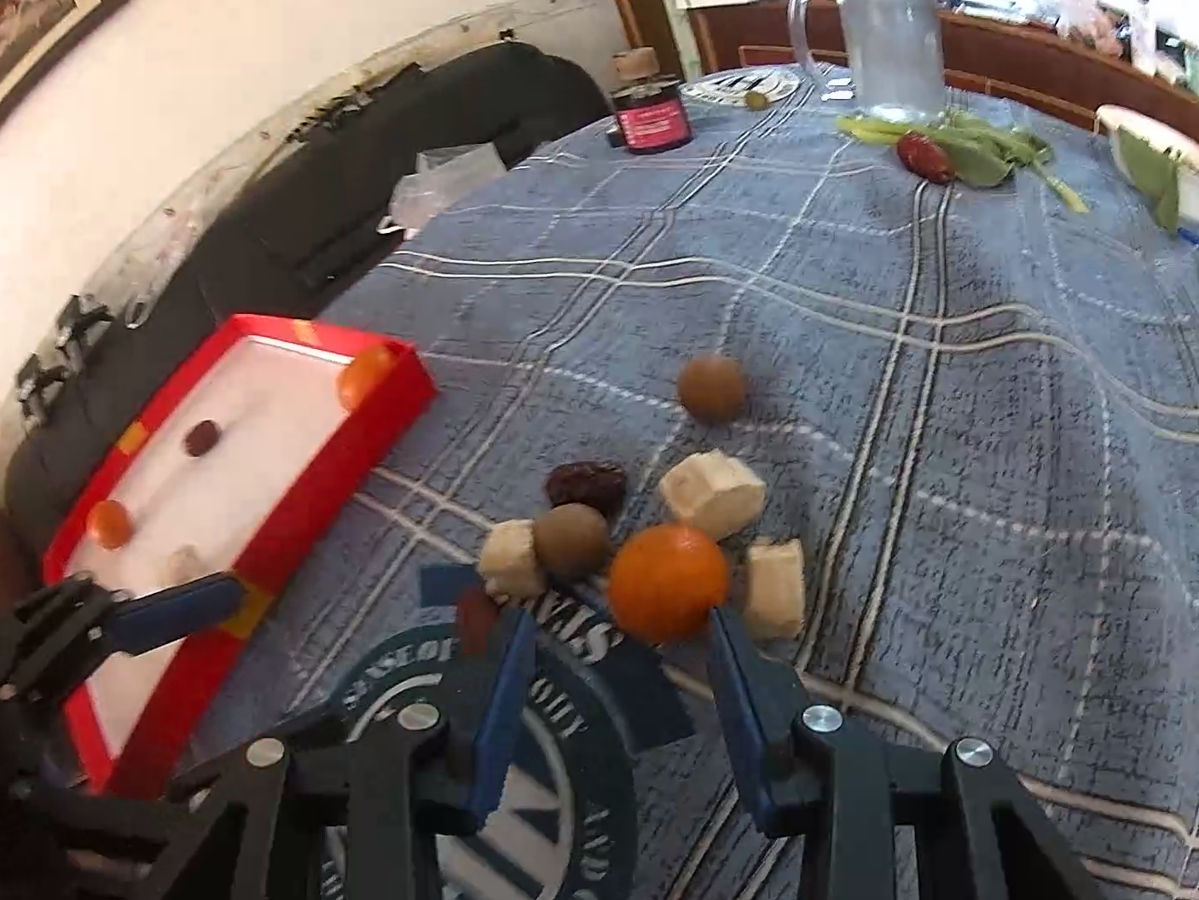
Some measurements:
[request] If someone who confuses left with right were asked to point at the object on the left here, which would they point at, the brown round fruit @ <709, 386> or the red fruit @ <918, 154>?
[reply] the red fruit
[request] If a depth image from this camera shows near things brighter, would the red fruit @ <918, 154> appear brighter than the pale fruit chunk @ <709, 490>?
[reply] no
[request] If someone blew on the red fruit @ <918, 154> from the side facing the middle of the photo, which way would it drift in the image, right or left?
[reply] right
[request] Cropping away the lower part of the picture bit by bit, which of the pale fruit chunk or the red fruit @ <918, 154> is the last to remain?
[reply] the red fruit
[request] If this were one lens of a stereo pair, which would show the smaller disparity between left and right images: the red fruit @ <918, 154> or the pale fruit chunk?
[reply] the red fruit
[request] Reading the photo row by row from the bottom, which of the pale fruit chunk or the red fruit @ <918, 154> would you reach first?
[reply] the pale fruit chunk
